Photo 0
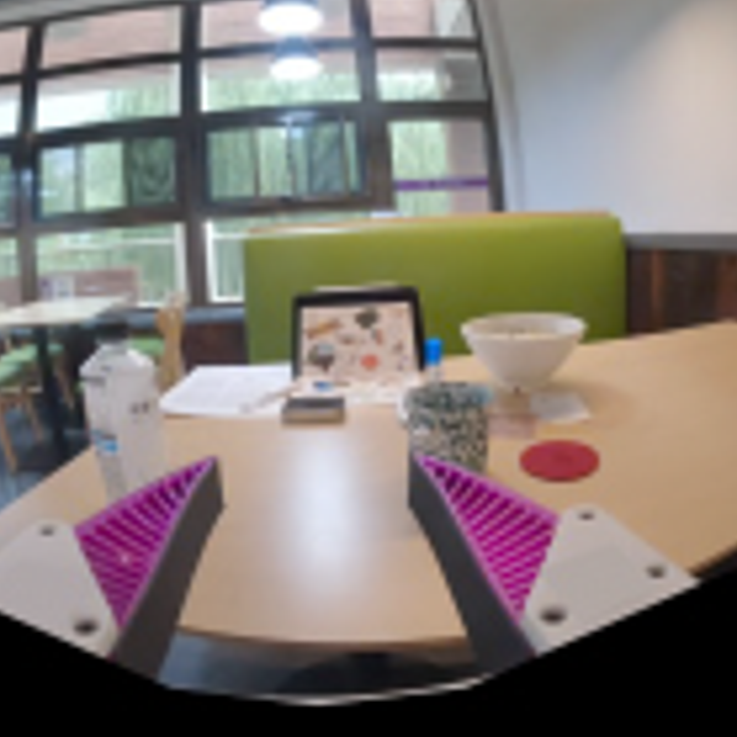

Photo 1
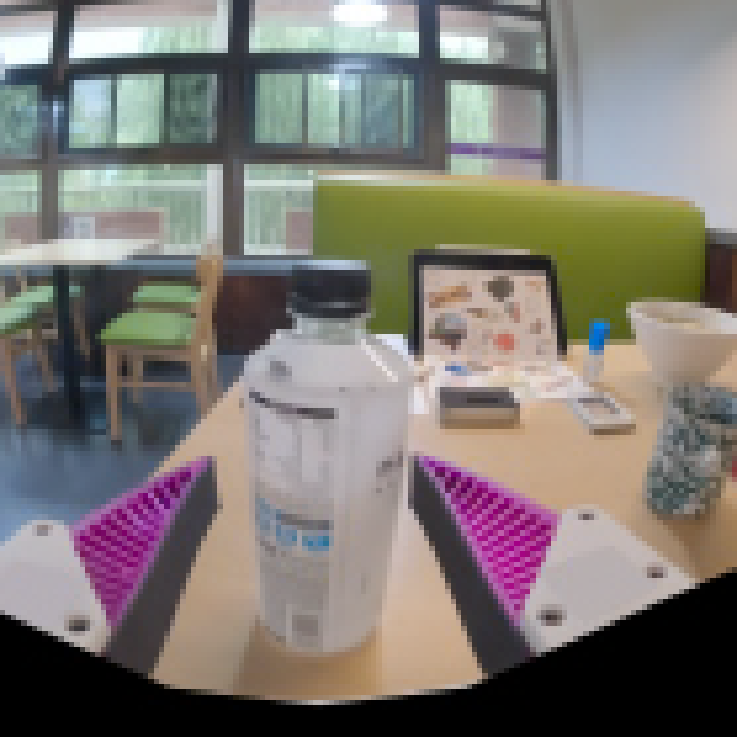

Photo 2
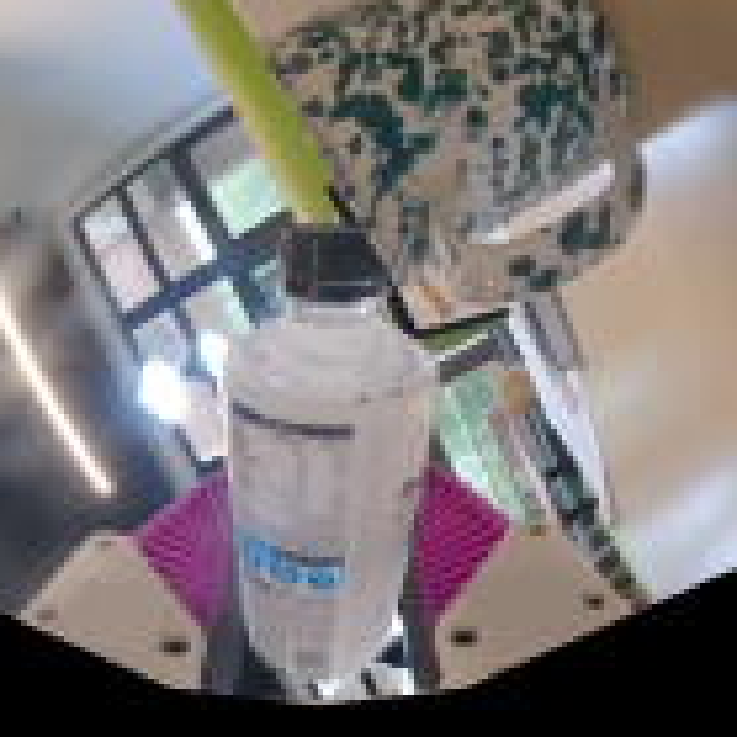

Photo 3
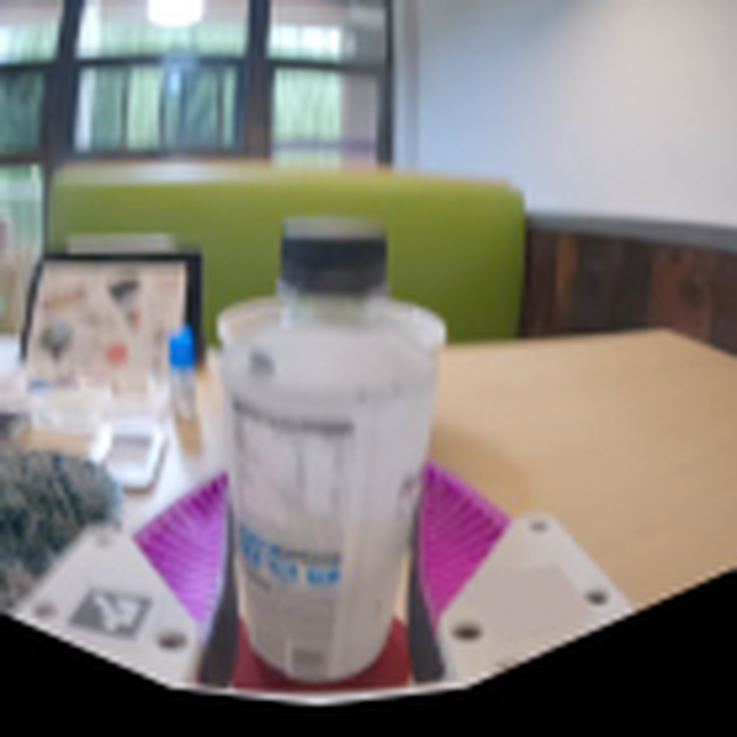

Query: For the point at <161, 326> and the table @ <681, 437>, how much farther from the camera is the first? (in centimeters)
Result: 13.9
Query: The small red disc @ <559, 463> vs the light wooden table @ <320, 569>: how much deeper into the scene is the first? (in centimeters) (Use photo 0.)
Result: 13.5
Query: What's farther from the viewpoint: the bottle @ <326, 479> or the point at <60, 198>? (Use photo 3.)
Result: point at <60, 198>
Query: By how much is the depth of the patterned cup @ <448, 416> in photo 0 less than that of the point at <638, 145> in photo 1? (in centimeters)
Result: 160.8
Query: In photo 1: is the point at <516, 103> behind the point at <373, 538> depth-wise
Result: Yes.
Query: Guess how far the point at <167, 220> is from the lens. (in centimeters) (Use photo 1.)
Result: 282.5
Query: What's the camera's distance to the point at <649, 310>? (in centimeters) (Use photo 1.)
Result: 61.7
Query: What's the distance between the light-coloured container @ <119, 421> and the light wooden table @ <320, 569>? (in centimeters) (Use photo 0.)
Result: 19.4
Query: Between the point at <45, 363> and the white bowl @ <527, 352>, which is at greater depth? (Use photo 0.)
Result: point at <45, 363>
